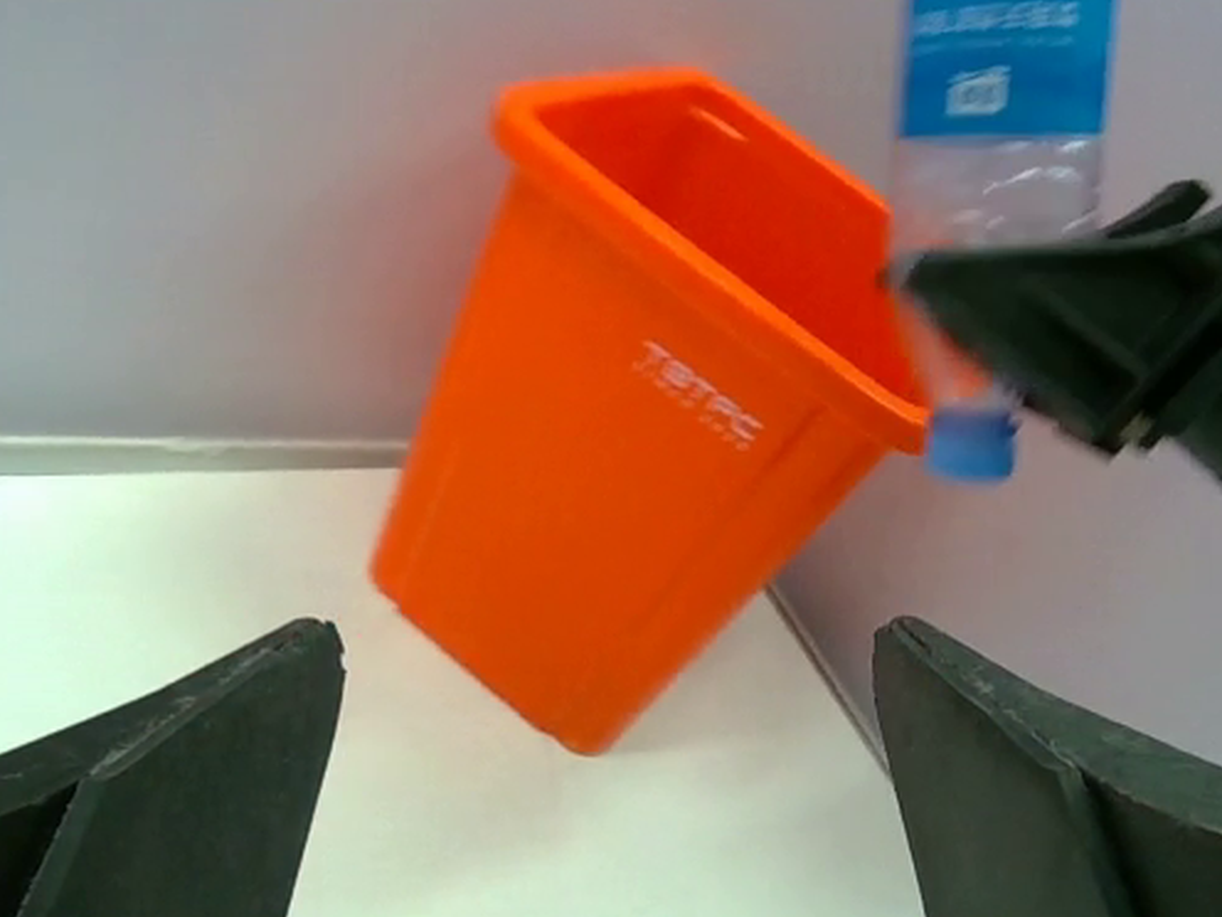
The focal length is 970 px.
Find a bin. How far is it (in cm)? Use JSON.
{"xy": [673, 378], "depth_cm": 52.0}
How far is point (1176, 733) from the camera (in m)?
0.73
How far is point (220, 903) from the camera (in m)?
0.11
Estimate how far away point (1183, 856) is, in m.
0.07
